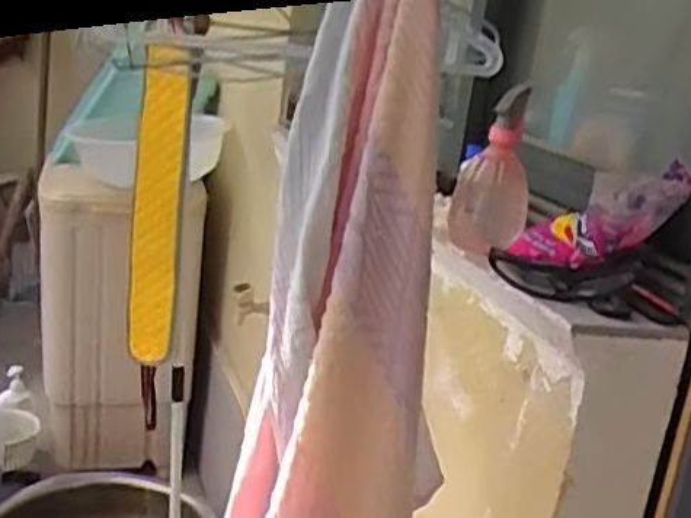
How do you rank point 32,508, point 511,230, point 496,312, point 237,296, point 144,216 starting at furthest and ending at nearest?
point 32,508 → point 237,296 → point 144,216 → point 511,230 → point 496,312

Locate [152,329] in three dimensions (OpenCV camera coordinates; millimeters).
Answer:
(-317, 116, 1427)

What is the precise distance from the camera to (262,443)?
70.2cm

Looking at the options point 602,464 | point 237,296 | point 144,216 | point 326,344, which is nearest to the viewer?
point 326,344

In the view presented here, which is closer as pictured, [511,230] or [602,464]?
[602,464]

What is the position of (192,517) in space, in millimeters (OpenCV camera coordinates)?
(-351, 594, 2000)

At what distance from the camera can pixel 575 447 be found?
2.745 feet

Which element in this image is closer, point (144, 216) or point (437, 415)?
point (437, 415)

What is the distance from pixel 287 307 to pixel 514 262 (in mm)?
317

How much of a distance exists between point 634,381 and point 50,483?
5.223ft

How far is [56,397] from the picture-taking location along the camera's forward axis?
208.1cm

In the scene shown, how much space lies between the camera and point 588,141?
112.9 centimetres

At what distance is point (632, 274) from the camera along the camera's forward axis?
0.857m

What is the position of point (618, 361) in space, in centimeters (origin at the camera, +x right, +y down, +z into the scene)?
(25.4, 9.5, 80.6)

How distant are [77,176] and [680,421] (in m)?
1.338

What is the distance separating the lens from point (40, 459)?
2.184 m

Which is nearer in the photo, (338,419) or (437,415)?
(338,419)

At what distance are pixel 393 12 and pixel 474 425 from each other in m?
0.545

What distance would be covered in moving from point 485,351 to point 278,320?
0.405 m

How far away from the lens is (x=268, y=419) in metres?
0.690

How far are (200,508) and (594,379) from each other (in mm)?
1350

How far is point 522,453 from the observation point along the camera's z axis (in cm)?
90.4

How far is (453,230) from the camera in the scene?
106.4 centimetres
